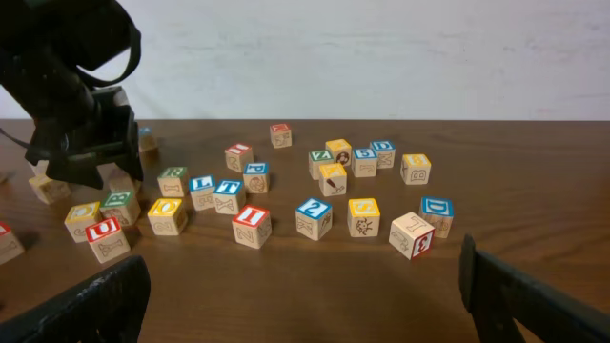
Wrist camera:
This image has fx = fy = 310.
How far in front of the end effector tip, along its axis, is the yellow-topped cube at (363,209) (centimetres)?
21.0 cm
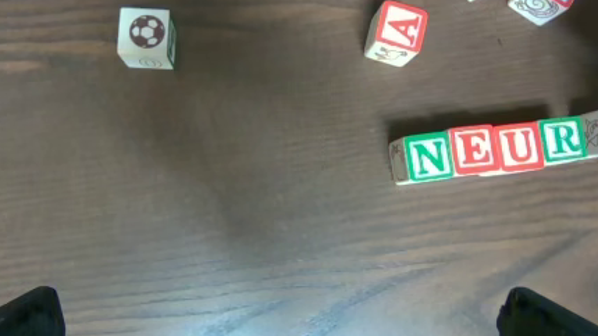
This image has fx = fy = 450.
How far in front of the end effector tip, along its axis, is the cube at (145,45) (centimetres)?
20.7 cm
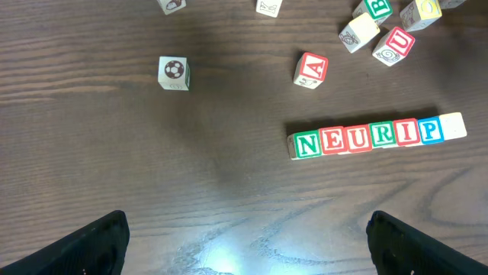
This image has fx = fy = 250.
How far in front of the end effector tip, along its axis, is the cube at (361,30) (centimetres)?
25.1 cm
